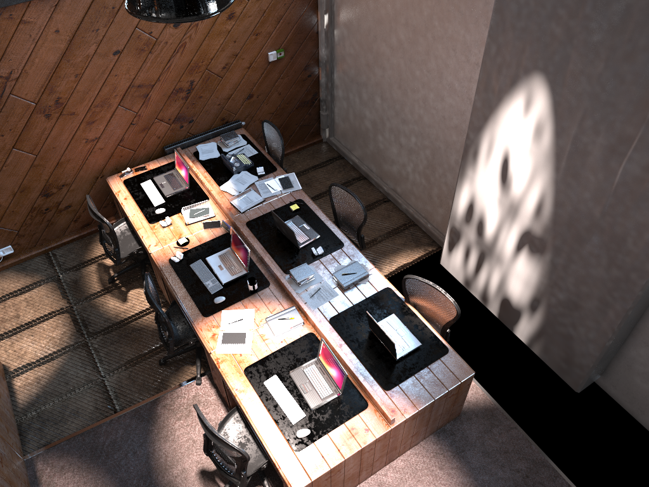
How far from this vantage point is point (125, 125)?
20.3ft

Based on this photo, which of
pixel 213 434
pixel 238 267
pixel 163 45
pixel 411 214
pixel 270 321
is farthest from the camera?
pixel 411 214

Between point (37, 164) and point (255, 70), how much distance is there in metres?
2.63

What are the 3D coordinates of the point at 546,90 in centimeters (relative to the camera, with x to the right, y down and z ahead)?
(159, -110, 404)

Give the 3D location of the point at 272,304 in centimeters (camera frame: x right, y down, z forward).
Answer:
(-47, 55, 509)

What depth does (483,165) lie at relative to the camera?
4.94m

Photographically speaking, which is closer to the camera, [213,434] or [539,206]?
[213,434]

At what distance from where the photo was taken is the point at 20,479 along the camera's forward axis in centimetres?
454

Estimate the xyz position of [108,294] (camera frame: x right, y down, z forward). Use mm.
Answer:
(-2358, 556, 6124)

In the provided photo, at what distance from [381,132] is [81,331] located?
4.01 m

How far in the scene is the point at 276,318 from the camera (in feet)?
16.1

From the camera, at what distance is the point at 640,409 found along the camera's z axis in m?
5.00

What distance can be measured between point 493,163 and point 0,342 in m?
5.12

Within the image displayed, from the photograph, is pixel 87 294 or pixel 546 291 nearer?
pixel 546 291

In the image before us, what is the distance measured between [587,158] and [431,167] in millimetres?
2308

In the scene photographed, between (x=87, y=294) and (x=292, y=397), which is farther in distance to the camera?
(x=87, y=294)

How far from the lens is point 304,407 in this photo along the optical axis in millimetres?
4389

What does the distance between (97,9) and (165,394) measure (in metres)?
3.67

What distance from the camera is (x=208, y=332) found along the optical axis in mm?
4888

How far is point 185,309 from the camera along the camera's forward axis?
5.06 meters

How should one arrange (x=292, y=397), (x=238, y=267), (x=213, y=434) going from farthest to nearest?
1. (x=238, y=267)
2. (x=292, y=397)
3. (x=213, y=434)

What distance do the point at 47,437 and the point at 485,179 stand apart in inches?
178

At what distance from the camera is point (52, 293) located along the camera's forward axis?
20.2 feet
